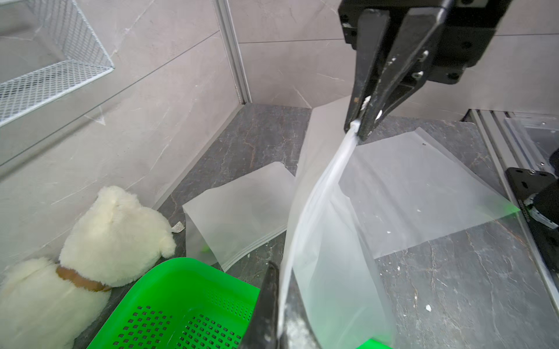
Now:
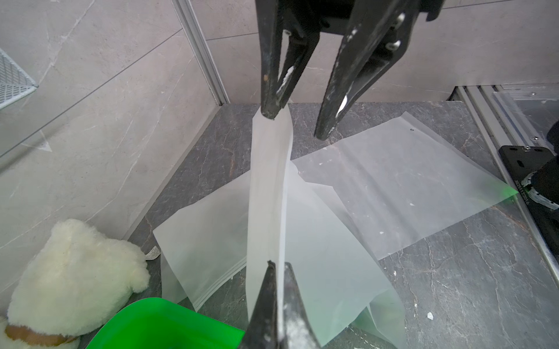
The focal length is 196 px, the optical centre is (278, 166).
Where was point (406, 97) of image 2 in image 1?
[420, 115]
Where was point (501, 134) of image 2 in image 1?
[509, 156]
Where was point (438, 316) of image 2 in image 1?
[435, 309]
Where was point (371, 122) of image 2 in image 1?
[385, 133]
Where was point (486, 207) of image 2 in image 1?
[489, 220]
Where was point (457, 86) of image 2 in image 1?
[470, 109]
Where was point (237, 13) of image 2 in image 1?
[271, 21]
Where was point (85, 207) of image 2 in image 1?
[123, 178]
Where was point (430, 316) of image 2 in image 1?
[428, 308]
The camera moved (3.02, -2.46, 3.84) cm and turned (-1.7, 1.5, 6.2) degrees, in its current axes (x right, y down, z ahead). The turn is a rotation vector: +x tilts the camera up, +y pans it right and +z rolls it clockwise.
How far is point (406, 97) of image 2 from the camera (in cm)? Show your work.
Match in image 1: (420, 115)
Lens distortion: small
With the camera's turn undone = (420, 115) rotated by (1.7, -1.5, -6.2) degrees = (407, 95)
Parallax in y = 95 − 97 = -2 px, too small to triangulate
Estimated depth ≈ 59.2 cm
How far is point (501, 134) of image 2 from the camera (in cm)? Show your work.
Match in image 1: (509, 156)
Lens distortion: small
With the camera's turn undone = (509, 156) rotated by (1.7, -1.5, -6.2) degrees = (495, 127)
Parallax in y = 127 − 134 = -7 px, too small to triangulate
Estimated depth ≈ 41.5 cm
